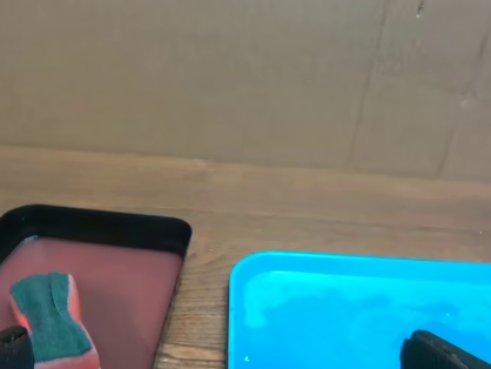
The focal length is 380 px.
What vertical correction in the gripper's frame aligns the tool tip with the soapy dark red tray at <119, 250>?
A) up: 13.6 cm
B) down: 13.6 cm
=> B) down: 13.6 cm
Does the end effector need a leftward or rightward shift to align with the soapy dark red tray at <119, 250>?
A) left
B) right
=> A) left
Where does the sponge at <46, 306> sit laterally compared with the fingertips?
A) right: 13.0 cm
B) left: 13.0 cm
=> B) left: 13.0 cm
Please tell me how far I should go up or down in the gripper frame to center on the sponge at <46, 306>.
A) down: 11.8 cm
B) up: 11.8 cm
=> A) down: 11.8 cm
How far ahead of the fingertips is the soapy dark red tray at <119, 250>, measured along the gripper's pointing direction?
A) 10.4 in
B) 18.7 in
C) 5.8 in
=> A) 10.4 in
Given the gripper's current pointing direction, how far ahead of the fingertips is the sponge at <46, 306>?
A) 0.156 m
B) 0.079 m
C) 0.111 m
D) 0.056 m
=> A) 0.156 m
